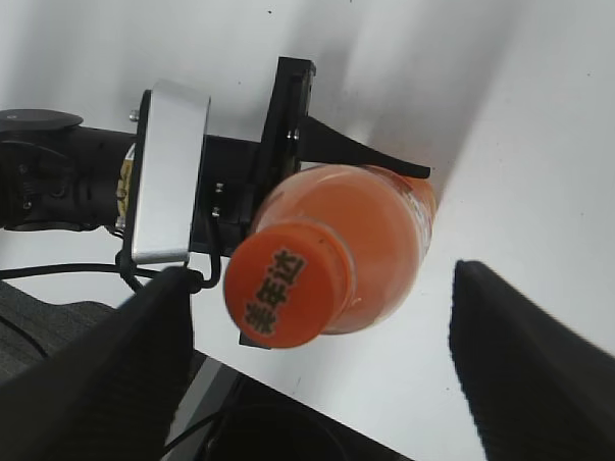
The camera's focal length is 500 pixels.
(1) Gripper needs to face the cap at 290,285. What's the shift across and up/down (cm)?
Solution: Left: 0.8 centimeters; up: 0.5 centimeters.
